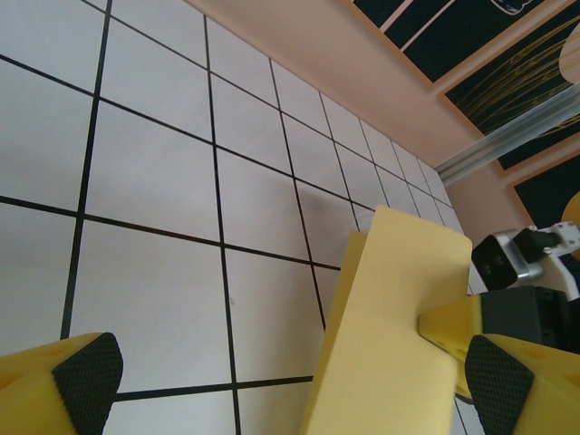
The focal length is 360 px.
pixel (201, 302) depth (from camera)	9.4 inches
farther target (pixel (292, 162), pixel (219, 221))	Pixel (292, 162)
camera range to pixel (203, 376)	8.5 inches
deeper of pixel (394, 185) and pixel (545, 282)	Pixel (394, 185)
pixel (522, 173) range from camera	29.5 inches
